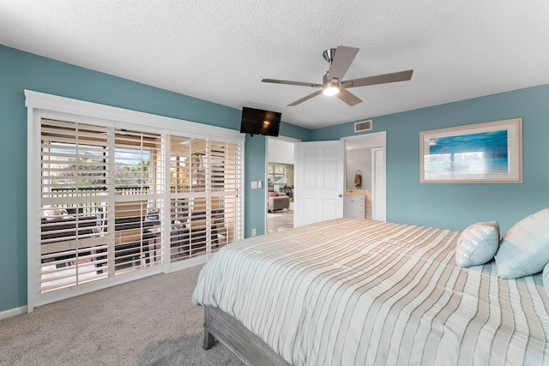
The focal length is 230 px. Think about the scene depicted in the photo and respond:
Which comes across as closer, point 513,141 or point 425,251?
point 425,251

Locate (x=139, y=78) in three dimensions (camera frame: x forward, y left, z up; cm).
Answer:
(266, 155, 120)

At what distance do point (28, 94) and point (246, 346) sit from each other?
2.77 meters

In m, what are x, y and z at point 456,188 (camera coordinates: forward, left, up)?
(3.40, -2.67, -0.08)

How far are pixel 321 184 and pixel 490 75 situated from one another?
276cm

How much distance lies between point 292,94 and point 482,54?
6.33 feet

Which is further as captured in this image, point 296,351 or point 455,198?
point 455,198

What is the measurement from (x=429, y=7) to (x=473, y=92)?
2148 millimetres

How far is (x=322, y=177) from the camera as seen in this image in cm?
454

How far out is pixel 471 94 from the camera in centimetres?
311

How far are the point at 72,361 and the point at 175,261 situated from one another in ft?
5.12

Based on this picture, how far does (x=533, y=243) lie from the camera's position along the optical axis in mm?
1120

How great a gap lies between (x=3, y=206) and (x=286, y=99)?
3.15 metres

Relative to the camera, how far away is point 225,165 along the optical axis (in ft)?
11.6

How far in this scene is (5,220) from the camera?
203cm

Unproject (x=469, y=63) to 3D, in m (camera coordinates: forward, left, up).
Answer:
(2.27, -1.91, 1.18)

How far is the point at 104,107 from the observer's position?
248 centimetres

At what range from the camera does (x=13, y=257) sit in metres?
2.07

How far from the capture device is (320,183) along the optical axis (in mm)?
4566

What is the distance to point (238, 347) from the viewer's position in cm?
144

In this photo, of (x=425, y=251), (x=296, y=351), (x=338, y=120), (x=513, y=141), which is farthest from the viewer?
(x=338, y=120)

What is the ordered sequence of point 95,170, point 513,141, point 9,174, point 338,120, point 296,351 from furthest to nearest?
point 338,120, point 513,141, point 95,170, point 9,174, point 296,351

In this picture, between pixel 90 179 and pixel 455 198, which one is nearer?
pixel 90 179
